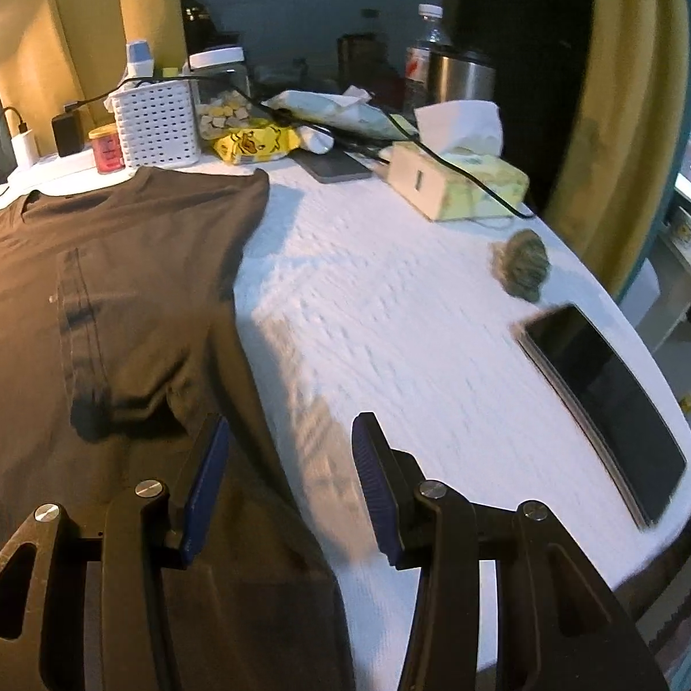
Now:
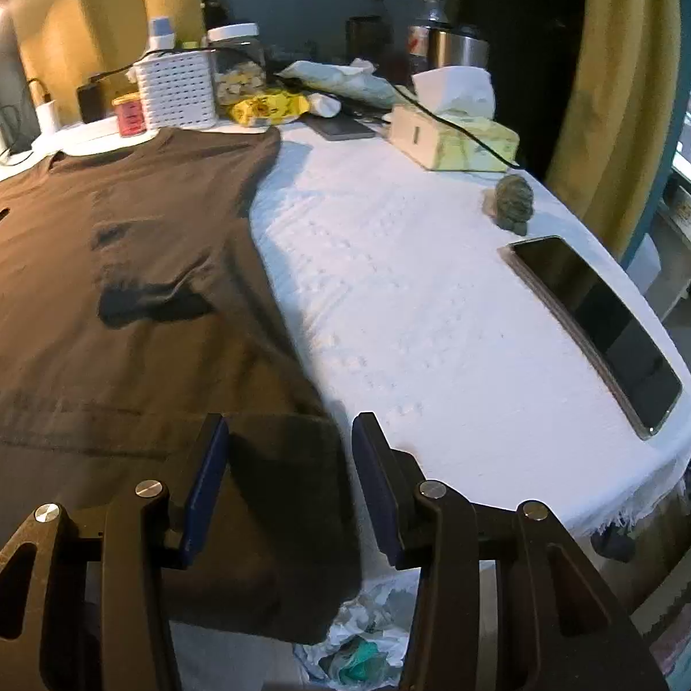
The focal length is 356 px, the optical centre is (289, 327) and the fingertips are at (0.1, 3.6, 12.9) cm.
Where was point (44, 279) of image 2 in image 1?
[15, 365]
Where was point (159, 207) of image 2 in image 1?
[135, 279]
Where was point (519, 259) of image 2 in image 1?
[532, 340]
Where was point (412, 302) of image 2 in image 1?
[417, 412]
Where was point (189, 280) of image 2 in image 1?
[166, 398]
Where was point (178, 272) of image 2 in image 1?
[154, 378]
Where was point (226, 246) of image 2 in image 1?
[207, 343]
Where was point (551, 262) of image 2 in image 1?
[563, 334]
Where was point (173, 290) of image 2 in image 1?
[149, 406]
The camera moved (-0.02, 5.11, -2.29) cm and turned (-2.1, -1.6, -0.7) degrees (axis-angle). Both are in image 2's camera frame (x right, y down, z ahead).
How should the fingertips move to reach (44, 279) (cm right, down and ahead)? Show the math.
Match in image 1: (15, 365)
Lens distortion: too large to triangulate
Depth by eye ≈ 21.2 cm
Right of the camera ≈ -17.7 cm
Down from the camera ≈ -3.4 cm
From the fingertips = (right, down, depth) - fingertips = (-17.7, -3.4, 21.2) - (0.1, 3.6, 12.9) = (-17.8, -7.0, 8.3) cm
Is that point where the fingertips would close? no
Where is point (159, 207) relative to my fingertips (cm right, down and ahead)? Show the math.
Match in image 1: (135, 279)
Lens distortion: too large to triangulate
Depth by eye ≈ 25.7 cm
Right of the camera ≈ -10.2 cm
Down from the camera ≈ -9.4 cm
From the fingertips = (right, down, depth) - fingertips = (-10.2, -9.4, 25.7) - (0.1, 3.6, 12.9) = (-10.3, -13.0, 12.8) cm
Is that point where the fingertips would close? no
